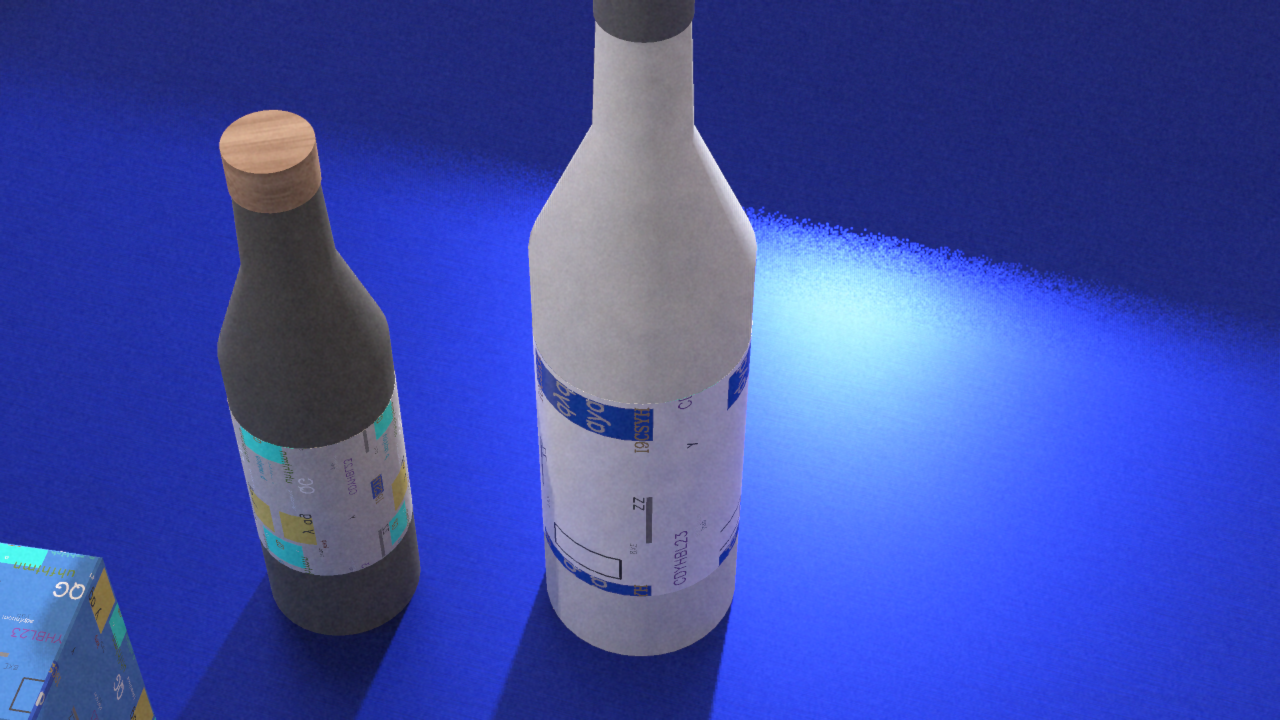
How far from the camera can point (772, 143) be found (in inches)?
38.38

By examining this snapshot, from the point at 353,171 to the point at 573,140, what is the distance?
0.353 ft

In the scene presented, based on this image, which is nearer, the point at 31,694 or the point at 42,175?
the point at 31,694

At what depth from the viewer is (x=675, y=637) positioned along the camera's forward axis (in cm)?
77.0

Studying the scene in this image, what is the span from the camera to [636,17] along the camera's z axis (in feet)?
1.881

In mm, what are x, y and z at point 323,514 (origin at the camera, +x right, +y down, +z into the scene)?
(-115, 56, 724)

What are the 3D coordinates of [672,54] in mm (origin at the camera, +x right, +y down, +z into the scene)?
(10, -90, 588)

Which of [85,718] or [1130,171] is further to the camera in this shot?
[1130,171]

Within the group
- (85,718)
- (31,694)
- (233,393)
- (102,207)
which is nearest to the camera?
(31,694)

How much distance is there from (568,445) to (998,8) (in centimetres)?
46.2

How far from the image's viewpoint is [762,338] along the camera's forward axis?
888 millimetres

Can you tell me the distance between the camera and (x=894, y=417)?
2.813 feet

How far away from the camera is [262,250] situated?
64.6 cm

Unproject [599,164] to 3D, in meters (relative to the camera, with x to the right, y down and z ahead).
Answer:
(-0.013, -0.061, 0.620)

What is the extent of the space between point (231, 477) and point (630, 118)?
1.023ft

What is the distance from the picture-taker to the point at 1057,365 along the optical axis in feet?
2.880

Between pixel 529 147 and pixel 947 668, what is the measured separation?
0.346 metres

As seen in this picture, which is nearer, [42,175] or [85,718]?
[85,718]

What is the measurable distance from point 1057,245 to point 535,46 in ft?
0.940

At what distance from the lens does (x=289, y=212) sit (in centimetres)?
63.5

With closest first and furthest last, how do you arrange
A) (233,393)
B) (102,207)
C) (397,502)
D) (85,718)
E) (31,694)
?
(31,694) < (85,718) < (233,393) < (397,502) < (102,207)

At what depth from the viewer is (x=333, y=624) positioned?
30.56 inches

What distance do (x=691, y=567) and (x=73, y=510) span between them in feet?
0.873
